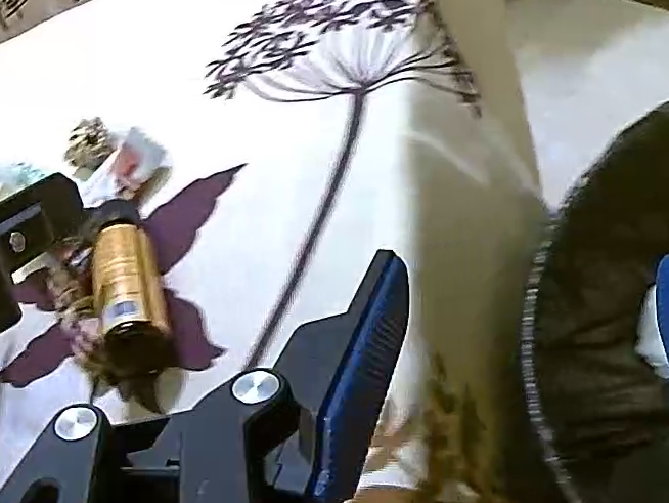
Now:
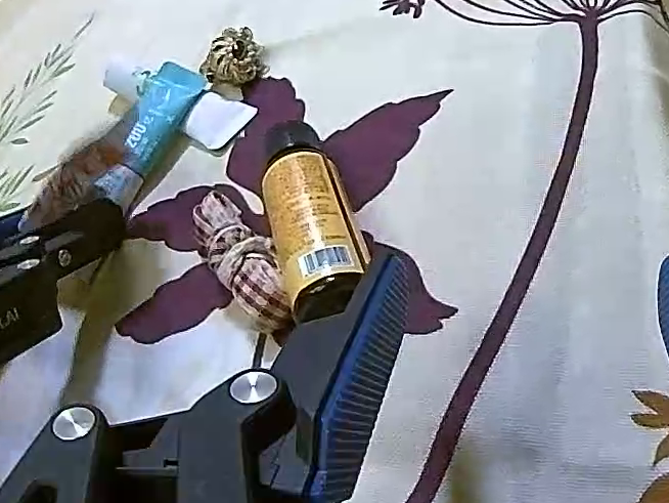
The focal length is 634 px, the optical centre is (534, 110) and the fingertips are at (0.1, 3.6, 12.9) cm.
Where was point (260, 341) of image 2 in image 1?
[95, 382]
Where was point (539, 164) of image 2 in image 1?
[302, 225]
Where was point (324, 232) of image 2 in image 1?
[127, 289]
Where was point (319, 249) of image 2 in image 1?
[118, 302]
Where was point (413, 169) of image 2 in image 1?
[209, 235]
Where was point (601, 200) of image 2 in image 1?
[350, 253]
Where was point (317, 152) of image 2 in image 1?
[133, 224]
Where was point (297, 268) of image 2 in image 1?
[106, 319]
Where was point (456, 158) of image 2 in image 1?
[243, 223]
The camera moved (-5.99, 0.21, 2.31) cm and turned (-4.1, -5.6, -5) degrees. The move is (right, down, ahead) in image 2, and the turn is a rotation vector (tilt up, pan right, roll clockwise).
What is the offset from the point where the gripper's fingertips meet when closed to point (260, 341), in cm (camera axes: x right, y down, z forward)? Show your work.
In image 1: (95, 382)
Lens distortion: too large to triangulate
Estimated depth: about 15.2 cm
Right of the camera: about -7.4 cm
Down from the camera: about 6.3 cm
Offset = (right, down, depth) - fingertips = (-7.4, 6.3, 15.2) - (0.1, 3.6, 12.9) = (-7.5, 2.7, 2.3) cm
Between the fingers? no
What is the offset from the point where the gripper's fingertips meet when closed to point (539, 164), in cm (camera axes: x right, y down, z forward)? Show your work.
In image 1: (302, 225)
Lens distortion: too large to triangulate
Estimated depth: about 17.8 cm
Right of the camera = (x - centre x) * depth / focal length = (539 - 534) * 17.8 / 634 = 0.1 cm
Down from the camera = (y - centre y) * depth / focal length = (164 - 110) * 17.8 / 634 = 1.5 cm
Offset = (right, down, depth) - fingertips = (0.1, 1.5, 17.8) - (0.1, 3.6, 12.9) = (0.0, -2.1, 4.9) cm
Between the fingers? no
